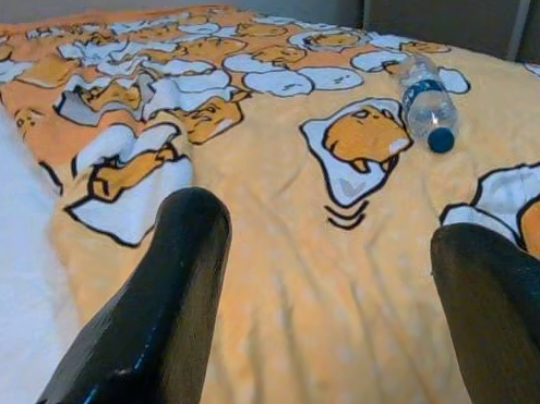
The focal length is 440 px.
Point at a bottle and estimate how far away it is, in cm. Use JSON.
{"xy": [428, 114], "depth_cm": 55.5}
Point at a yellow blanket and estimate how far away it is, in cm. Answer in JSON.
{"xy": [267, 110], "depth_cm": 63.3}
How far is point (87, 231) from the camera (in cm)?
37.5
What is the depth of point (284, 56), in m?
0.884
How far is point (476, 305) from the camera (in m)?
0.086
